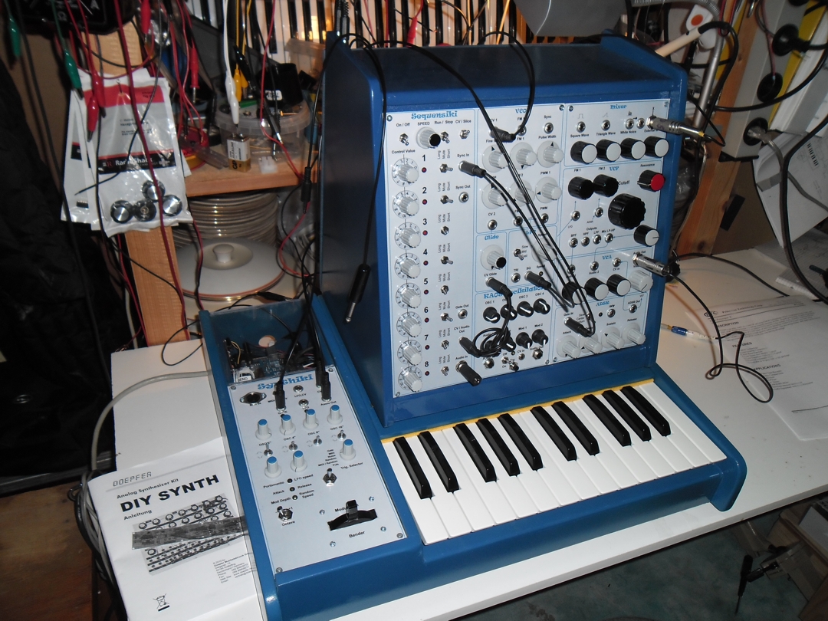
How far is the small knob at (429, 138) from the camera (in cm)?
58.5
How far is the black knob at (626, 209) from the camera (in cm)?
68.5
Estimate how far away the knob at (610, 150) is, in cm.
66.6
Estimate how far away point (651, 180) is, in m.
0.690
